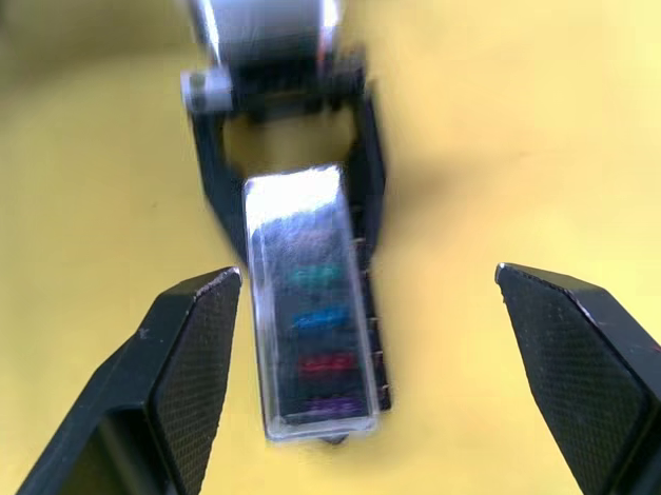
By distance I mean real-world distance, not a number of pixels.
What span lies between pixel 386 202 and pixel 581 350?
131mm

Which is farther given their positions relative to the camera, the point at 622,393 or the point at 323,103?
the point at 323,103

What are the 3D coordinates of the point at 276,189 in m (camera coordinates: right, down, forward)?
(-0.020, -0.021, 0.153)

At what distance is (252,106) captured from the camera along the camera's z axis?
183 mm

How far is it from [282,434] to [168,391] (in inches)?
3.20

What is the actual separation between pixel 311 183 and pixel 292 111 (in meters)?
0.063

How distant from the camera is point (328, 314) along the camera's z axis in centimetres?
14.3

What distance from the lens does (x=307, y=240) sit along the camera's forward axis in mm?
149

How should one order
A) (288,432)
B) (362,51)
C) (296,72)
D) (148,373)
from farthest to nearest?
(362,51), (296,72), (288,432), (148,373)

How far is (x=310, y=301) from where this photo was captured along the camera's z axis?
14.3cm

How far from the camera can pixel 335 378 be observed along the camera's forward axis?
13.7 cm

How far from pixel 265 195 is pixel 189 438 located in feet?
0.322

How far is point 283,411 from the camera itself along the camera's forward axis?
134mm

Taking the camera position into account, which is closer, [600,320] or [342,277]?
[600,320]

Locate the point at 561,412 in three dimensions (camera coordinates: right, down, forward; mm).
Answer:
(44, 31, 78)

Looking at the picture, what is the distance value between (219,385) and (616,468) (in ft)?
0.234

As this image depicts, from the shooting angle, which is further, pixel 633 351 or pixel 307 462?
pixel 307 462

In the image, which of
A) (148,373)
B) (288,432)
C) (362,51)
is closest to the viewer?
(148,373)

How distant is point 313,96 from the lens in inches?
7.33

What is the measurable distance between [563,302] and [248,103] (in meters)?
0.148

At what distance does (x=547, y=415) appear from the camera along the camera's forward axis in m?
0.083

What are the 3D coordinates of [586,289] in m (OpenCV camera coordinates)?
(0.047, 0.008, 0.075)

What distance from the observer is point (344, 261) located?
14.7 centimetres
